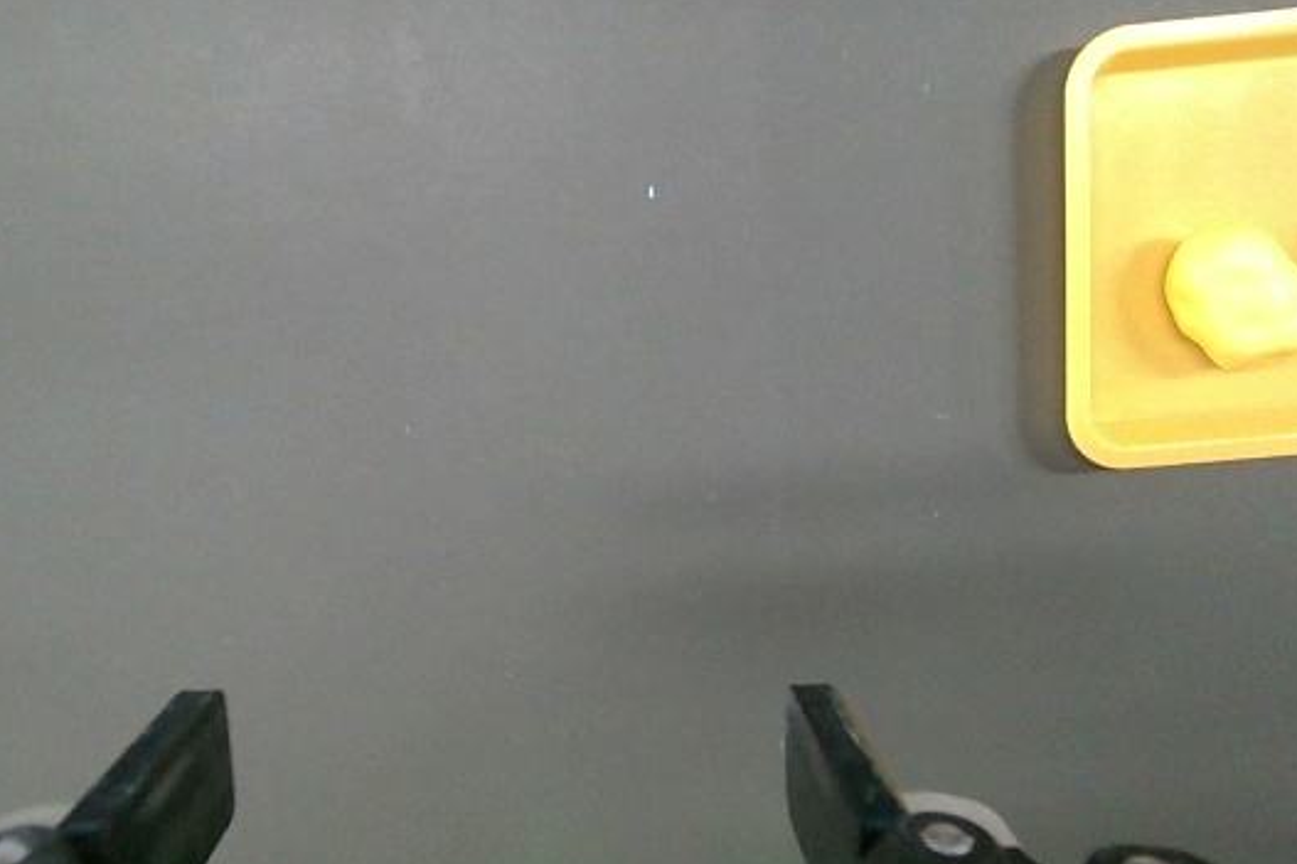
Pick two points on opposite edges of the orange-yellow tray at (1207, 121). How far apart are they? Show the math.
Physical span ~ 26.2 cm
Opposite edges: (1208, 18), (1208, 459)
Apparent span = 459 - 18 = 441 px
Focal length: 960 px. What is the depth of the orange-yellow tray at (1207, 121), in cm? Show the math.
Depth = focal length * physical span / apparent span = 960 * 26.2 / 441 = 57.0 cm
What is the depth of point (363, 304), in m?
0.61
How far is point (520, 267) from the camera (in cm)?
60.5
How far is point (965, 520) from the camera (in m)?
0.62
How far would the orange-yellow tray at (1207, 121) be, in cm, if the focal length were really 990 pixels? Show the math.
Depth = focal length * physical span / apparent span = 990 * 26.2 / 441 = 58.8 cm
